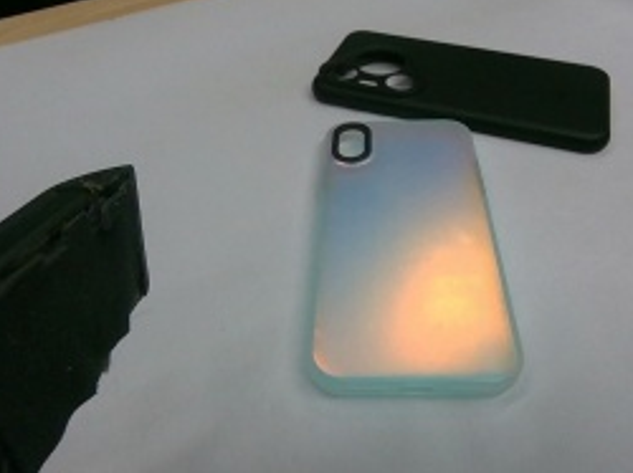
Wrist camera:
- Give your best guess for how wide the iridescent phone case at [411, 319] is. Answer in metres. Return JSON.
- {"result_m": 0.074}
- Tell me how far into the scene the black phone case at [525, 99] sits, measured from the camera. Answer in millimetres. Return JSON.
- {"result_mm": 304}
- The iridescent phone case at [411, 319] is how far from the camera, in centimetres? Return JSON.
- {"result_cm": 20.1}
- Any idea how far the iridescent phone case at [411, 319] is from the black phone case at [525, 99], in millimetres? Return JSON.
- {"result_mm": 156}
